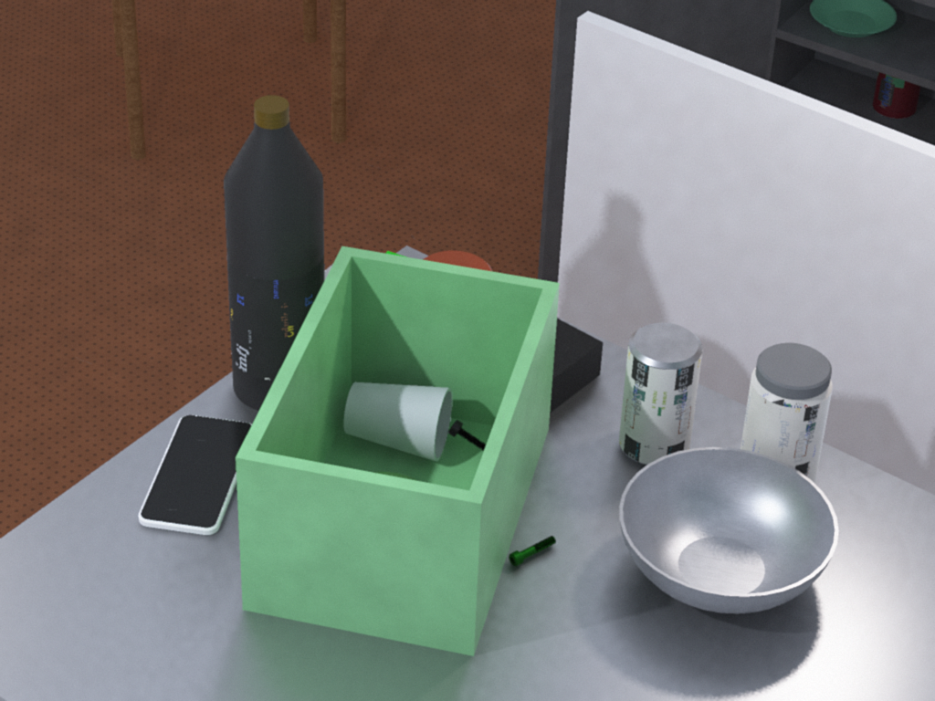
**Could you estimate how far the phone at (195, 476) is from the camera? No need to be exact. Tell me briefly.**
The distance between the lens and the phone at (195, 476) is 1.9m.

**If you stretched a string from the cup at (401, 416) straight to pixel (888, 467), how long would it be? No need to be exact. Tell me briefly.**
The estimated distance from pixel (888, 467) to the cup at (401, 416) is 0.7m.

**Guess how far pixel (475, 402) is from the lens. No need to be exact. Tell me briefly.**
Pixel (475, 402) appears at a camera distance of 2.0m.

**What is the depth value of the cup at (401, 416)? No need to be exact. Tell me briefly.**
The depth of the cup at (401, 416) is 1.9m.

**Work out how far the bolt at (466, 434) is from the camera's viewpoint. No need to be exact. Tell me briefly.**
In camera coordinates, the bolt at (466, 434) has a depth of 1.9m.

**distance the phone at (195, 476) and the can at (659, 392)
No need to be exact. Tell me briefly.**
Straight-line distance, the phone at (195, 476) to the can at (659, 392): 0.4m.

